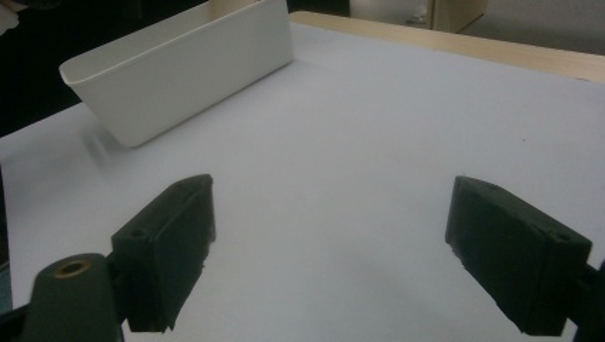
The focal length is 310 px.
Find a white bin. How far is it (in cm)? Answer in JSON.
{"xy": [151, 77], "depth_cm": 33.8}
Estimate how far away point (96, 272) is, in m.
0.061
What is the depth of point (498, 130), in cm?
27.2
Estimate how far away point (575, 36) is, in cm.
160.0
